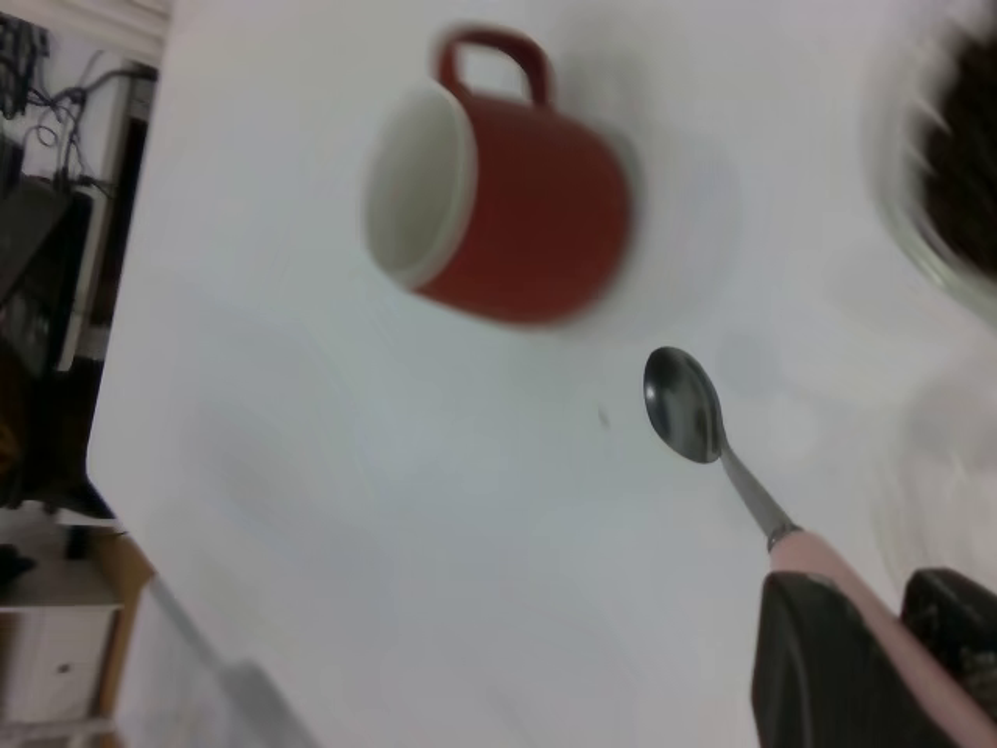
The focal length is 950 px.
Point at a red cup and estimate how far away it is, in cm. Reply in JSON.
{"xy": [500, 201], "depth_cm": 35.6}
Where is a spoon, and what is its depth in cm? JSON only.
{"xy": [679, 396], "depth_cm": 21.2}
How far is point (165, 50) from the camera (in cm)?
90.5
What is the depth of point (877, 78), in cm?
32.1
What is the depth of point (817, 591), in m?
0.116
